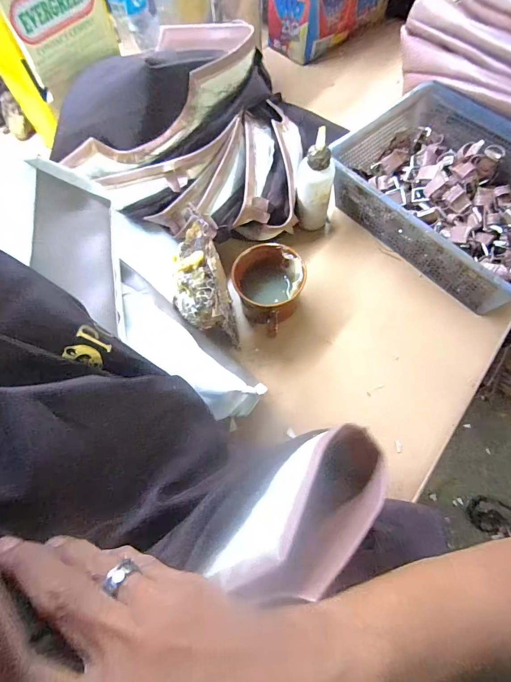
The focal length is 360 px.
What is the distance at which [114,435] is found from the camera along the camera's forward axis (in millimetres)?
219

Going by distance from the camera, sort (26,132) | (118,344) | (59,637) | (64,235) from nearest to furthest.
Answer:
(59,637) → (118,344) → (64,235) → (26,132)

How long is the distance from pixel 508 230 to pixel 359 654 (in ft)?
1.632

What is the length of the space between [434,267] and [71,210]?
438 millimetres

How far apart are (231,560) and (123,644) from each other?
7.8cm

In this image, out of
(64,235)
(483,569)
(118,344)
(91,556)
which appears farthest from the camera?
(64,235)

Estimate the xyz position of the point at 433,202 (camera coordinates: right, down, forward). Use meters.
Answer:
(0.240, -0.187, 0.483)

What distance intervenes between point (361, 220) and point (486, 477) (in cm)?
98.0

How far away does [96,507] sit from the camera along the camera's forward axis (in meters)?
0.203

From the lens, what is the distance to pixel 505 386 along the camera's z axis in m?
1.075

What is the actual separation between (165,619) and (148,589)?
17 mm

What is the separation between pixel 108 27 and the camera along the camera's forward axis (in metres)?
0.511

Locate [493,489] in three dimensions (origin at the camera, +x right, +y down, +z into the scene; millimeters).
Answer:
(709, 441, 1065)

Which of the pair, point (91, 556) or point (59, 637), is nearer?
point (59, 637)

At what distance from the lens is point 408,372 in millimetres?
438

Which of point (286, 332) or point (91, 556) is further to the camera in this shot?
point (286, 332)

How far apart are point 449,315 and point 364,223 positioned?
0.176 meters

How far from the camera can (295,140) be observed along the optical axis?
0.509 m

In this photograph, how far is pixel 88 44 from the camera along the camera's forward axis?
50.4cm

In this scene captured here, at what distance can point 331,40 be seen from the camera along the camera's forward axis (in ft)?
2.228

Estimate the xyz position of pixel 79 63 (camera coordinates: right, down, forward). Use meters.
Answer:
(-0.251, -0.395, 0.509)

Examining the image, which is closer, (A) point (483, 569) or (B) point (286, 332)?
(A) point (483, 569)

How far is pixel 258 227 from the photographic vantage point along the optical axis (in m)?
0.487
